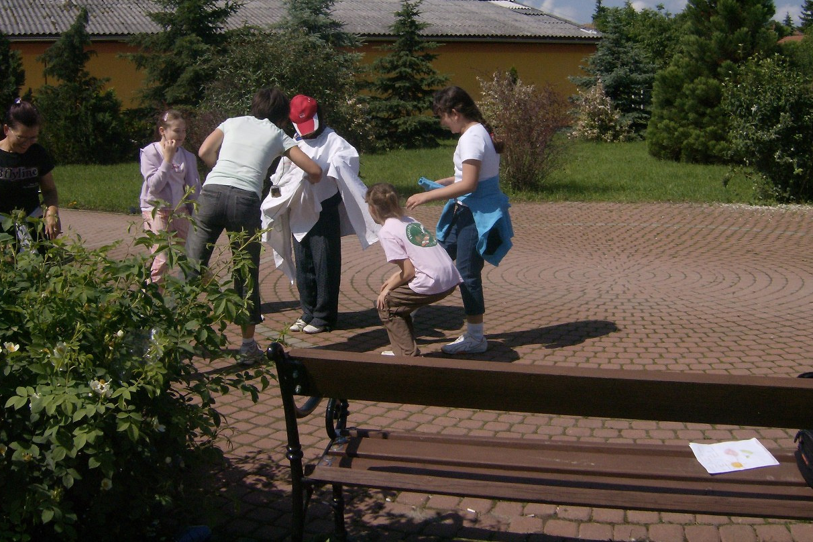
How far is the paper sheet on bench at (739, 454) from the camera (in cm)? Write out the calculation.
Edge pixels: (696, 459), (771, 454)
True size ≈ 28.9 cm
Apparent size = √((771 - 696)² + (459 - 454)²) = 75 px
Focal length ≈ 830 px
Distance = focal length × true size / apparent size = 830 × 28.9 / 75 = 319.8 cm
